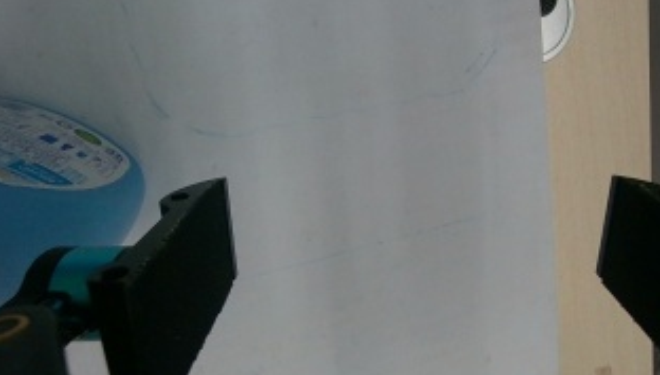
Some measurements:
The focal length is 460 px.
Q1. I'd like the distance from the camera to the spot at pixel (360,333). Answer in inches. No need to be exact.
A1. approx. 10in

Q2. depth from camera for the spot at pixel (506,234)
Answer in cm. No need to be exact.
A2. approx. 26cm

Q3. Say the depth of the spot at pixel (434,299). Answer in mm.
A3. approx. 264mm

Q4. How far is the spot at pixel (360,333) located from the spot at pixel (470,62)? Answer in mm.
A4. approx. 160mm

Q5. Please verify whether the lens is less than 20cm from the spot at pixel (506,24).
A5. no

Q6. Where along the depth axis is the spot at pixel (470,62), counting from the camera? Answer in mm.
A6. approx. 237mm

